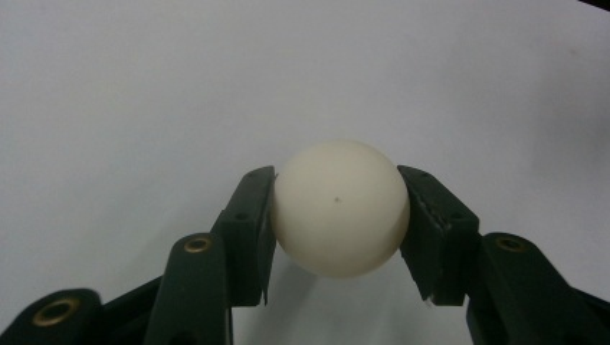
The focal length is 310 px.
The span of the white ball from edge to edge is 3.2 centimetres.
